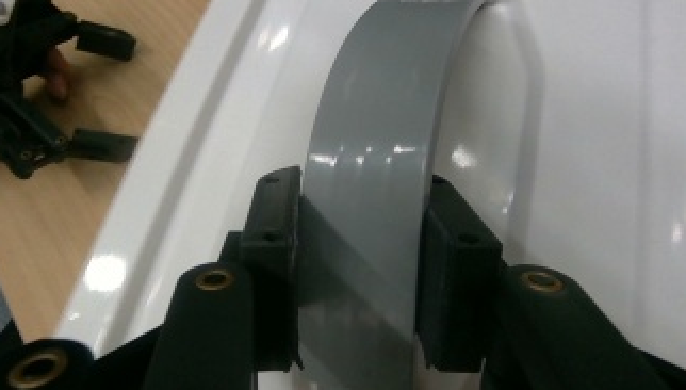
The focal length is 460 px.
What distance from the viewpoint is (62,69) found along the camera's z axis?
1.071 ft

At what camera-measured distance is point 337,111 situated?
93 millimetres

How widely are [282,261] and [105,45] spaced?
1.059 ft

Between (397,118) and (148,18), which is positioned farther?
(148,18)

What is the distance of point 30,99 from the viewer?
0.348m

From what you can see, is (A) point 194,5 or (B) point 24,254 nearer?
(B) point 24,254

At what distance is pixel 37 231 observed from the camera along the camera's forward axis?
296mm

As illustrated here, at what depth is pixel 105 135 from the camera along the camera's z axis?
11.09 inches

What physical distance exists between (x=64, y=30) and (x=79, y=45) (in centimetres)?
1.4

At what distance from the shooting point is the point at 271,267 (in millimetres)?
75

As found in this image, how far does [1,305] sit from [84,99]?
2.942ft

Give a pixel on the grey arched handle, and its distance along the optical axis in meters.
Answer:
[386,145], 0.089 meters

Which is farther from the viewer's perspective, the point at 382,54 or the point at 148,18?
the point at 148,18

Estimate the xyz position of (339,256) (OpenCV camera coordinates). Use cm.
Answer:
(-0.1, 1.2, 9.0)

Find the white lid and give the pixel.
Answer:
[621,145]

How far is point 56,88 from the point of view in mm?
328

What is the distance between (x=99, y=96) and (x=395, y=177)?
0.325 m

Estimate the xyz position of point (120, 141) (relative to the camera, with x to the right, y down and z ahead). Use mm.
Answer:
(-143, -34, 286)

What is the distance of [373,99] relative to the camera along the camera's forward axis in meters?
0.092
